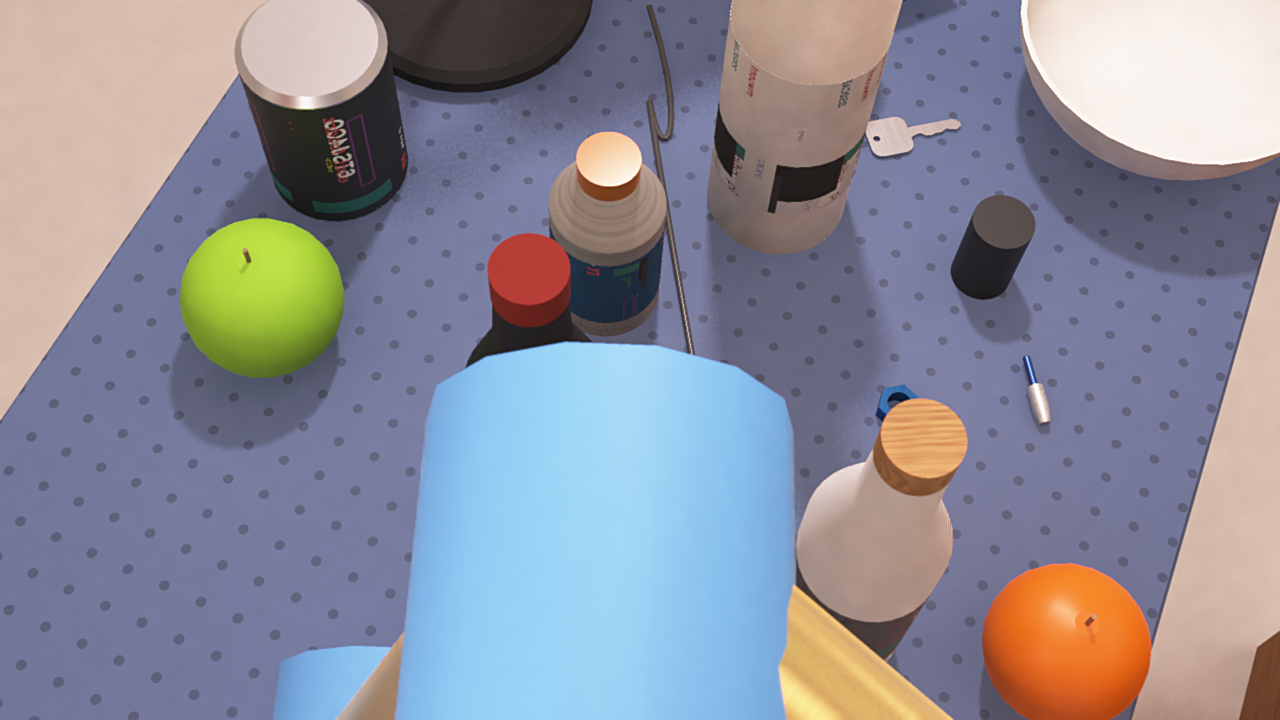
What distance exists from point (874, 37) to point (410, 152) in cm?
29.0

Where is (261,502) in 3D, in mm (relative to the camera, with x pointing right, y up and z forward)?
(-186, -70, 762)

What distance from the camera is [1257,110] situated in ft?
2.86

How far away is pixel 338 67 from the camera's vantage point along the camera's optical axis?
747 millimetres

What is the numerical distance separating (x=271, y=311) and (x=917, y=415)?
0.34 meters

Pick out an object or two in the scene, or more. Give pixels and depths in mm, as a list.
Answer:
- bottle (884, 527): 573 mm

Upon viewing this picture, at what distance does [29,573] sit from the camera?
0.74 meters

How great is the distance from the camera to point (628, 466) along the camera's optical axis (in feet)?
1.11

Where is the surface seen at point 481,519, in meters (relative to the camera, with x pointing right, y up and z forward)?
(-0.035, -0.035, 0.341)

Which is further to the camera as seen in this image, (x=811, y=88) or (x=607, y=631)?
(x=811, y=88)

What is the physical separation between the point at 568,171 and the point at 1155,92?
0.37m

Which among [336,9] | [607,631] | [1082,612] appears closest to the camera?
[607,631]

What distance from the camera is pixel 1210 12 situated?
0.90 m

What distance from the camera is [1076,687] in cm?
67.3

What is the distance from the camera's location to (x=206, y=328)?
29.19 inches

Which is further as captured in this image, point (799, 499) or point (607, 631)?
point (799, 499)

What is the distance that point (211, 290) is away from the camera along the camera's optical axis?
73.7 cm

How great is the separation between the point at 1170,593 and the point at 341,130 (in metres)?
1.28
